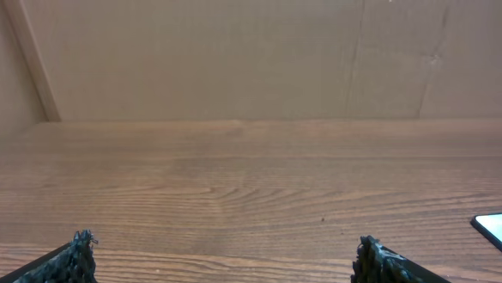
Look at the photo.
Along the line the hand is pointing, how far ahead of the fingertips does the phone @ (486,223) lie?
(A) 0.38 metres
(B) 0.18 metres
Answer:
B
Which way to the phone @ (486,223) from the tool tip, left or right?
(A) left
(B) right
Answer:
B
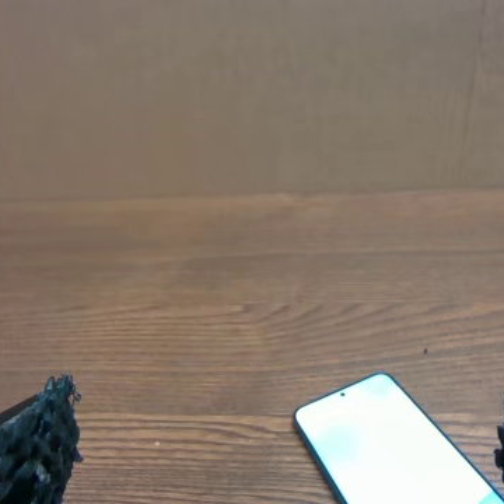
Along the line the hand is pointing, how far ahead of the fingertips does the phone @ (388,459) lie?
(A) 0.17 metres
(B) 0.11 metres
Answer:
B
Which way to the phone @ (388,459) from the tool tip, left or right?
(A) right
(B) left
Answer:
A
